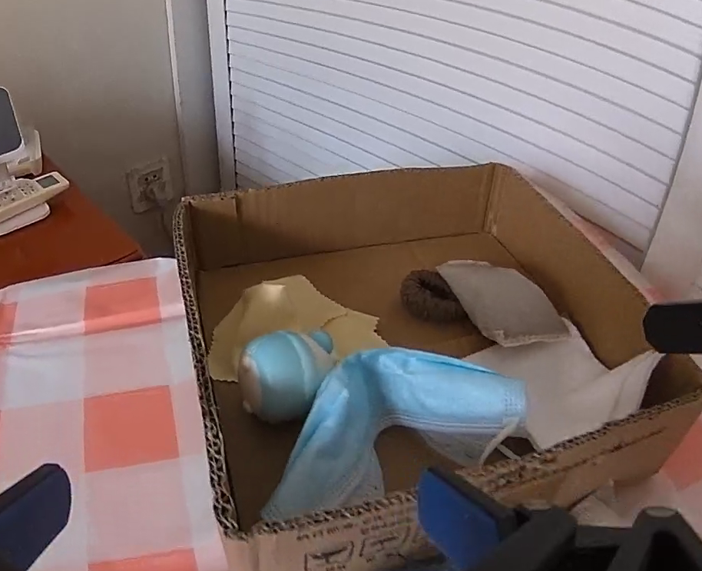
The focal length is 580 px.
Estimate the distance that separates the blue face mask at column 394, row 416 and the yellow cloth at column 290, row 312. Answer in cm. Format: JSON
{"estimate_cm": 8.6}

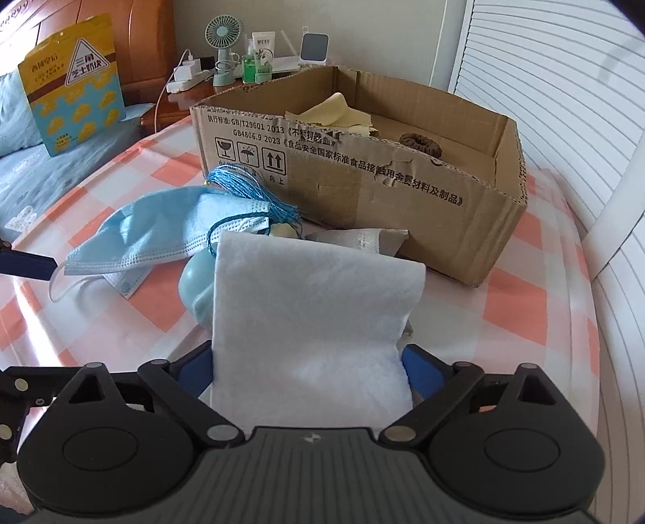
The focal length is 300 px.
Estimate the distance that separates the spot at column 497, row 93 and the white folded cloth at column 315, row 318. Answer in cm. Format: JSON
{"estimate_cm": 69.1}

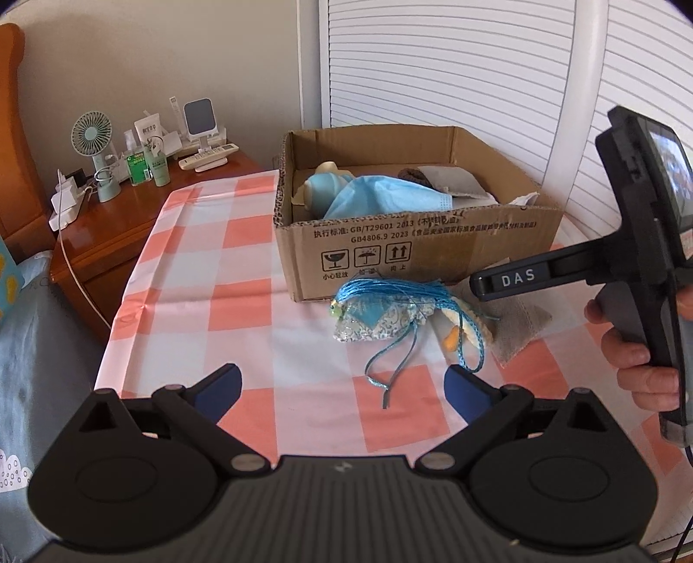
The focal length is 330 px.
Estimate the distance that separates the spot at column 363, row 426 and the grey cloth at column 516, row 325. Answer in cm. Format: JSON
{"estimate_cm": 13.9}

